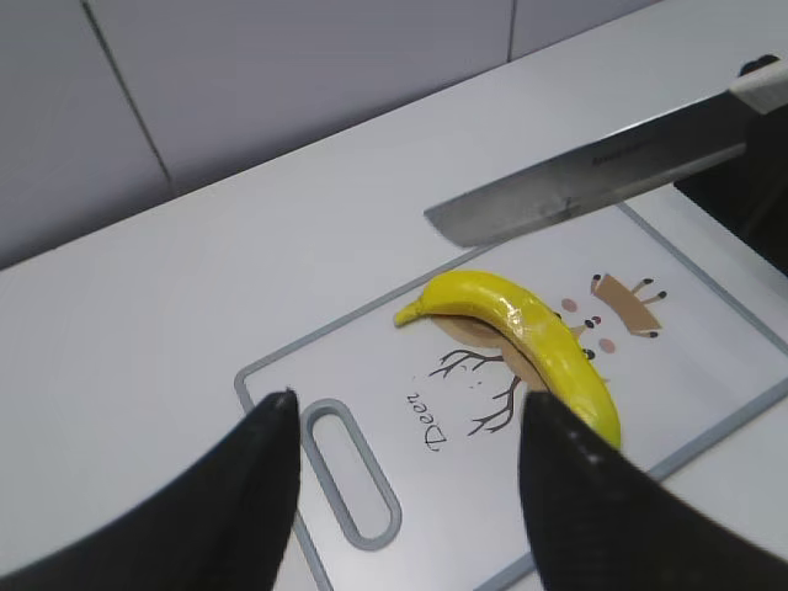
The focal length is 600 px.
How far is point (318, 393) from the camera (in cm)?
45.2
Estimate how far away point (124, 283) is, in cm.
54.4
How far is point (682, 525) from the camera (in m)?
0.07
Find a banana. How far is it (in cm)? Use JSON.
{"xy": [477, 294], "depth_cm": 45.1}
